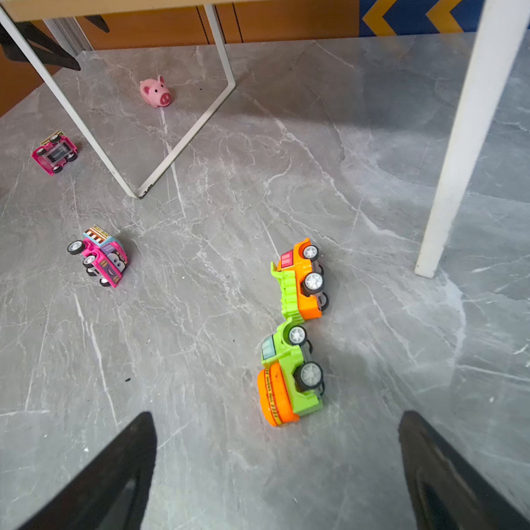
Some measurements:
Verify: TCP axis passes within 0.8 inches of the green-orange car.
No
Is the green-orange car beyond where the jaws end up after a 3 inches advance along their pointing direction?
No
